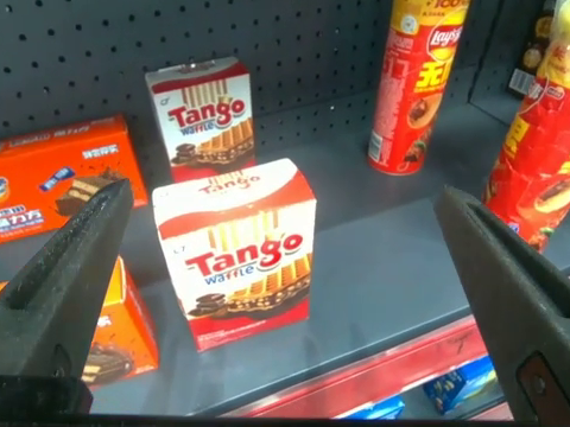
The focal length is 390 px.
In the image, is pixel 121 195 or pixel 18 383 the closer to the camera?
pixel 18 383

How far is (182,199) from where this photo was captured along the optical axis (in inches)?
9.49

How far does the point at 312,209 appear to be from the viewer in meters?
0.25

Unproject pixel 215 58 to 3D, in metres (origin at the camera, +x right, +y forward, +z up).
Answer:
(-0.077, 0.425, 0.170)

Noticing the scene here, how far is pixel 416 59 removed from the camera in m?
0.40

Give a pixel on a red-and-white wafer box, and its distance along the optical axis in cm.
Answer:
(234, 256), 24.9 cm

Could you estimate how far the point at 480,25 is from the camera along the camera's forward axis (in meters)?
0.53

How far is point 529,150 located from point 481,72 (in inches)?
12.96

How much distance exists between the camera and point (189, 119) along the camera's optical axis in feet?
1.29

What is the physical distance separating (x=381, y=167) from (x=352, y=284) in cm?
17.8

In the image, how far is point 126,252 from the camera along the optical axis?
398 millimetres

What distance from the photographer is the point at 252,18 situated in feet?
1.36

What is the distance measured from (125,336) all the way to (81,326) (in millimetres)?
189

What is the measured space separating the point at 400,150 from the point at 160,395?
356 millimetres

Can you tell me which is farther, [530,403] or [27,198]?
[27,198]

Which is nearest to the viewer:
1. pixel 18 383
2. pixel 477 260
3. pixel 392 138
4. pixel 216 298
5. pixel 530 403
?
pixel 18 383

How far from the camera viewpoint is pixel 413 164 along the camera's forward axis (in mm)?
484

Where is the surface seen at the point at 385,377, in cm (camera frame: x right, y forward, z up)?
(8.1, 32.3, -13.4)
